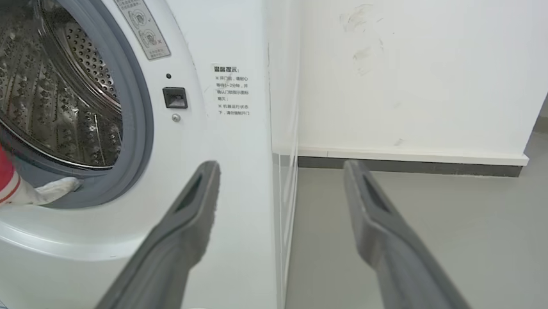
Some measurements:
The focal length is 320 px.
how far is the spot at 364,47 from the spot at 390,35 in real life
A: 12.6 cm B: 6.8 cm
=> B
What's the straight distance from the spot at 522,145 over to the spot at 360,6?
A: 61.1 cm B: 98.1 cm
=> A
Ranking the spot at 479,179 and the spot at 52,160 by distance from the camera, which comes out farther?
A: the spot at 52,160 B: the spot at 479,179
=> B
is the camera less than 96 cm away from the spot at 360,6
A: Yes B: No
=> A
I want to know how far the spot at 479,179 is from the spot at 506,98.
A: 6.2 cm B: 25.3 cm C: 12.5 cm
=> B
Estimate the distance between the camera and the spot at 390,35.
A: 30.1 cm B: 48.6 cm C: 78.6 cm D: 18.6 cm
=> C
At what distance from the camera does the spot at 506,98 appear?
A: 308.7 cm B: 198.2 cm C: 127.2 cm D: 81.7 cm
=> D
